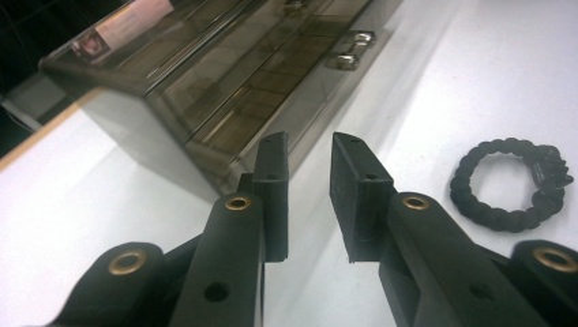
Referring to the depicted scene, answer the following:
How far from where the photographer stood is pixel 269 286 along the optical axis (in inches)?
6.40

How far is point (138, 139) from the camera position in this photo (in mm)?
185

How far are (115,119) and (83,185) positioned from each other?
0.129m

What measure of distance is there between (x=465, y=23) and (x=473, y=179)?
172 millimetres

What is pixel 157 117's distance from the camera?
5.10 inches

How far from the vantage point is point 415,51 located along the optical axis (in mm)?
258

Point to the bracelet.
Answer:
(511, 184)

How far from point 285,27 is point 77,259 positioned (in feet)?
0.713

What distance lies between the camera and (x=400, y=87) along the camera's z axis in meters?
0.234

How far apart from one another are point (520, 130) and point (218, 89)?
7.15 inches

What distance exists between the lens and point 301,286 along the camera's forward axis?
15.8 cm

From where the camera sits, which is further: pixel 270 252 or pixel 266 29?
pixel 266 29

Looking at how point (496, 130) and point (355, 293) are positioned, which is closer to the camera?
point (355, 293)

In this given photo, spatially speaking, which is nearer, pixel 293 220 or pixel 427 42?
pixel 293 220

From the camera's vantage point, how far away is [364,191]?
7.6 centimetres

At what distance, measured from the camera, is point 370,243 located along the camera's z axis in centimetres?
7.9

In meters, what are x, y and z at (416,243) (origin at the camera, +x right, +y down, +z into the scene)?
(0.025, 0.016, 0.059)

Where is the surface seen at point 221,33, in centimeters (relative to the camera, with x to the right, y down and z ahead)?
(-3.3, -6.3, 14.2)
